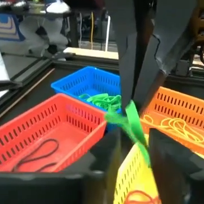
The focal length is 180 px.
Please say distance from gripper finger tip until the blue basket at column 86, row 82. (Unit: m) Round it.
0.33
